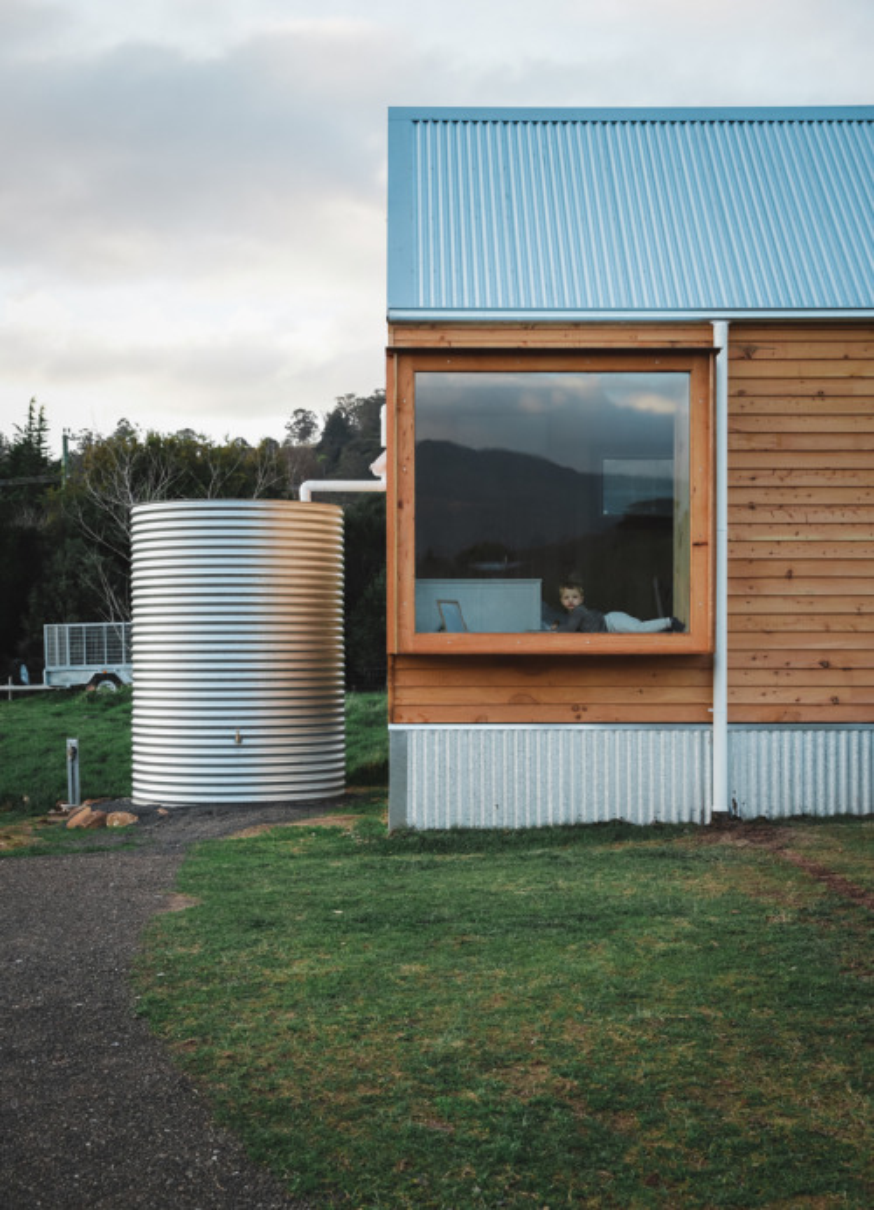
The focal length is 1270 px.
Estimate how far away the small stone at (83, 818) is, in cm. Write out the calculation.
Edges: (67, 818), (106, 818)
Real size ≈ 30.7 cm
Apparent size = 106 - 67 = 39 px
Depth = focal length * real size / apparent size = 1270 * 30.7 / 39 = 999.7 cm
